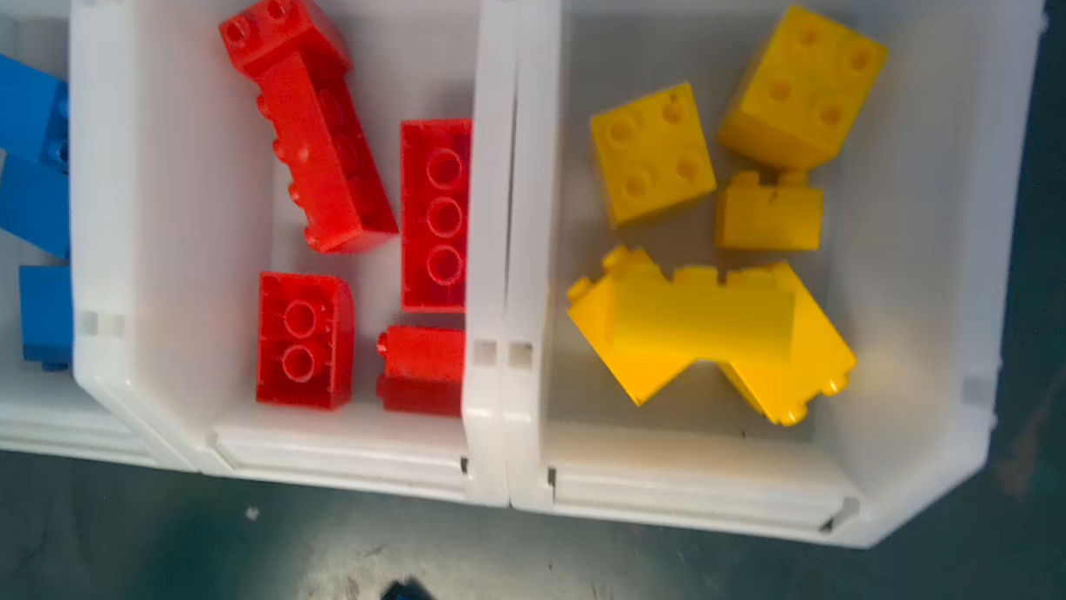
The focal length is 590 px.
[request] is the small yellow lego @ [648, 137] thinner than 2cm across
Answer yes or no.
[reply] No
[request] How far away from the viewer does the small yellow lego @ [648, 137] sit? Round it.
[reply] 18cm
